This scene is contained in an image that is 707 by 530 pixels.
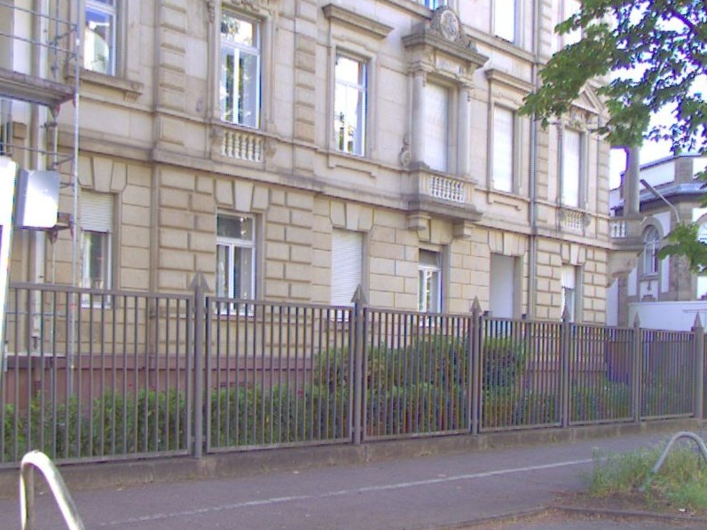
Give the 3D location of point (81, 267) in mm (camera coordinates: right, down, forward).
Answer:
(-4787, 25, 15268)

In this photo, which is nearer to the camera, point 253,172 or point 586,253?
point 253,172

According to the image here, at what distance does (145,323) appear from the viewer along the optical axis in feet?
52.2

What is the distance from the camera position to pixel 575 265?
26812mm

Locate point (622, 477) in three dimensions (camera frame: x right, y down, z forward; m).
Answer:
(2.89, 2.21, 9.53)

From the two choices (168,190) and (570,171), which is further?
(570,171)

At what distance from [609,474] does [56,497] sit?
6.50m

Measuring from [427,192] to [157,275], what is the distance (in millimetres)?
7633

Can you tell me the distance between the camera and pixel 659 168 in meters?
38.9

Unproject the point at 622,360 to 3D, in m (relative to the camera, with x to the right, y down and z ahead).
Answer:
(4.91, 1.70, 16.45)

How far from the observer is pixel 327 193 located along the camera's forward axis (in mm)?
19396

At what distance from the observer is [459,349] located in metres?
14.8

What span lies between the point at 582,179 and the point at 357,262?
32.3 feet

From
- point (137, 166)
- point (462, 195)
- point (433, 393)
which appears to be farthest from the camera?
point (462, 195)

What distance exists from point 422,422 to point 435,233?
9748mm

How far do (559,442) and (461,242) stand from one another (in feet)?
30.7

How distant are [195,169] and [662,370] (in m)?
9.79

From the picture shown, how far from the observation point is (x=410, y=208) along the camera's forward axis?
2128 centimetres

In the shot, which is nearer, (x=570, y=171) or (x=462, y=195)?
(x=462, y=195)

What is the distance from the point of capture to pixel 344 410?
11300 millimetres

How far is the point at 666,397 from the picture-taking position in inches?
704

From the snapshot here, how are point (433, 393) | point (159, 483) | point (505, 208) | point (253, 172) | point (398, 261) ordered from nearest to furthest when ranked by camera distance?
1. point (159, 483)
2. point (433, 393)
3. point (253, 172)
4. point (398, 261)
5. point (505, 208)

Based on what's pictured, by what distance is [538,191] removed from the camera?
82.6 ft
